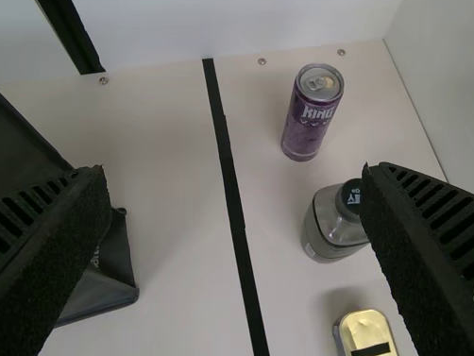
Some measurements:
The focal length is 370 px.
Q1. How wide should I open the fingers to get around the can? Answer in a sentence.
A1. The true width of the can is 5.3 cm.

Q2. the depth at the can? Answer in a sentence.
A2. The can has a depth from the camera of 42.3 cm.

